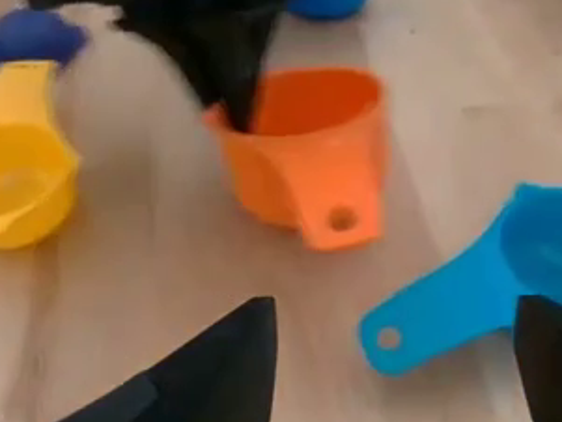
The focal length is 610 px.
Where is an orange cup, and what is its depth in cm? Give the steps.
Pixel: (305, 163)
Edge pixels: (226, 159), (385, 159)
Apparent span = 385 - 226 = 159 px
Real span ≈ 7.3 cm
Distance = focal length · real span / apparent span = 610 · 7.3 / 159 = 28.0 cm
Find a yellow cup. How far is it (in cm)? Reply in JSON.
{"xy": [2, 165], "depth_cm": 30.4}
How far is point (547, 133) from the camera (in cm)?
36.2
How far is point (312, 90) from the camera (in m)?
0.32
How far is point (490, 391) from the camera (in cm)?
25.8
